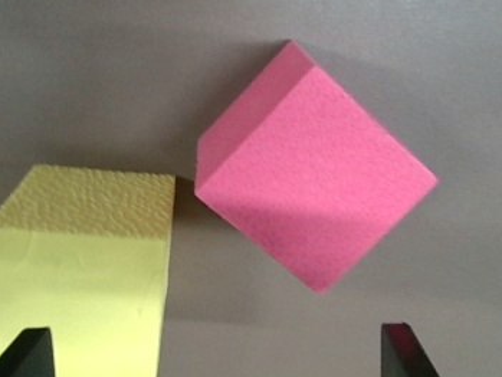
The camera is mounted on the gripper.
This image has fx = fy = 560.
Query: Would sliding the yellow block at pixel (76, 241) a little rightward in the image bring it nearer to the pink block at pixel (311, 177)?
Result: Yes.
Query: To tow the pink block at pixel (311, 177) farther from the yellow block at pixel (76, 241), which way should the robot drag it, right or left?
Result: Right.
